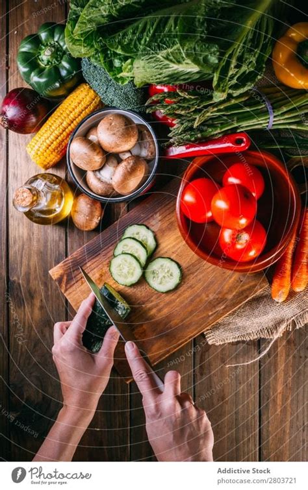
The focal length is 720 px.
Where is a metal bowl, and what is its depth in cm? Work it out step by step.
Position in the image: (82, 173)
Opposite edges: (99, 110), (121, 202)
Apparent size = sqrt((121 - 99)^2 + (202 - 110)^2) = 95 px
Actual size ≈ 13.1 cm
Distance from the camera = focal length * actual size / apparent size = 720 * 13.1 / 95 = 99.3 cm
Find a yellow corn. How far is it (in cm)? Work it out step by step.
Position in the image: (62, 126)
Opposite edges: (35, 162), (91, 88)
Apparent size = sqrt((91 - 35)^2 + (162 - 88)^2) = 93 px
Actual size ≈ 13.1 cm
Distance from the camera = focal length * actual size / apparent size = 720 * 13.1 / 93 = 101.4 cm
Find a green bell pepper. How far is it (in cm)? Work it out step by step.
Position in the image: (49, 62)
Opposite edges: (38, 30), (60, 98)
Apparent size = sqrt((60 - 38)^2 + (98 - 30)^2) = 71 px
Actual size ≈ 10.1 cm
Distance from the camera = focal length * actual size / apparent size = 720 * 10.1 / 71 = 102.4 cm
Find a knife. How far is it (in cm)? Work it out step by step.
Position in the image: (119, 326)
Opposite edges: (79, 266), (164, 388)
Apparent size = sqrt((164 - 79)^2 + (388 - 266)^2) = 149 px
Actual size ≈ 20.4 cm
Distance from the camera = focal length * actual size / apparent size = 720 * 20.4 / 149 = 98.6 cm
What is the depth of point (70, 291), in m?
1.026
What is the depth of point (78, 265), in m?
1.026
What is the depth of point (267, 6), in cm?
89.9
